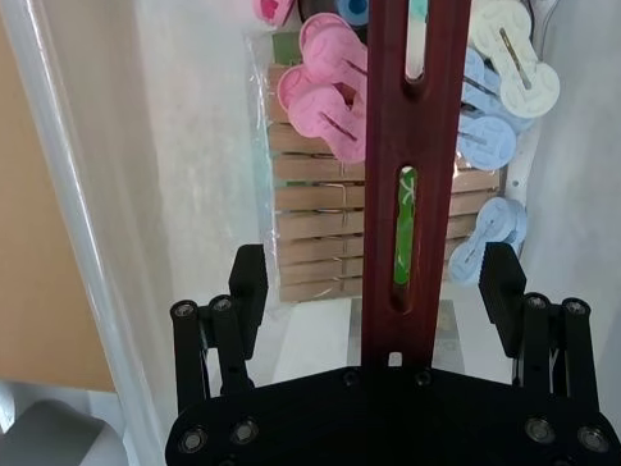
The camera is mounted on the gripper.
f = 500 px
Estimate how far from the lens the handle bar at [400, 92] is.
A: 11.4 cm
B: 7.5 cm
A
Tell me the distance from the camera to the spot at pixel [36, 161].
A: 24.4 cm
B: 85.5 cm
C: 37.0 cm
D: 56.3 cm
C
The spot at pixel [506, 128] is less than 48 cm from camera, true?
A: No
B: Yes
B
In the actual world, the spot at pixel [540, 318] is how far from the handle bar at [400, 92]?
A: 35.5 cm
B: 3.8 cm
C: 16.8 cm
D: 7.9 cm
D
